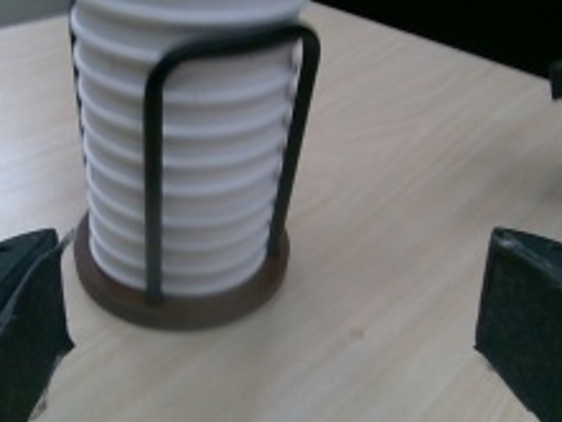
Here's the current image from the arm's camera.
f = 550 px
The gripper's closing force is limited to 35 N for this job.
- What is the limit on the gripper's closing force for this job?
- The closing force is limited to 35 N.
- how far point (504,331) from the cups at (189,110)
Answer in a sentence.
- As the crow flies, point (504,331) to the cups at (189,110) is 128 millimetres.
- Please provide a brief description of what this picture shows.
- A white, ridged, stacked-looking object stands in a holder with dark bars and a round brown base on a light wood-grain surface, with dark gripper fingers at the left and right edges.
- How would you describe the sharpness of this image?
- Somewhat blurry and low resolution.
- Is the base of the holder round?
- Yes, it is round.
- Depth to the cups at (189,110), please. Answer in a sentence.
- The cups at (189,110) is at a depth of 188 millimetres.
